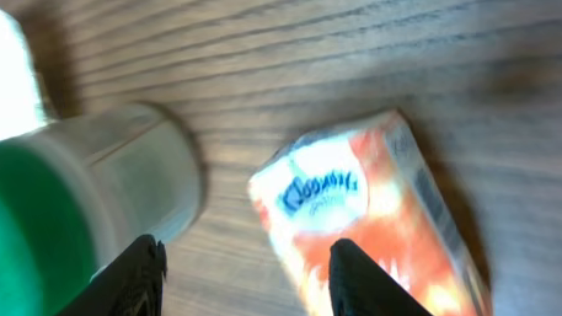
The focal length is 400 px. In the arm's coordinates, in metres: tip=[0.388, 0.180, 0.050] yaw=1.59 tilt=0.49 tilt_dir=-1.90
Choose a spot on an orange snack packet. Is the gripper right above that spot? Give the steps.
Orange snack packet: at (342, 186)
Going straight down, the gripper lands at: (305, 197)
Offset right in the picture: about 0.011 m
Offset up in the picture: about 0.006 m
Picture right, in the arm's axes = (cos(yaw), sin(yaw)) = (cos(1.59), sin(1.59)) = (-0.019, 1.000)
Picture up, in the arm's axes = (-sin(yaw), cos(yaw)) = (-1.000, -0.019)
Move = offset right * picture right + offset up * picture up = 0.011 * (-0.019, 1.000) + 0.006 * (-1.000, -0.019) = (-0.006, 0.011) m
New position = tip + move = (0.388, 0.180) + (-0.006, 0.011) = (0.382, 0.191) m
Length of the move = sqrt((-0.006)^2 + 0.011^2) = 0.013 m
Lined up (within 0.02 m)? 0.013 < 0.02, so yes
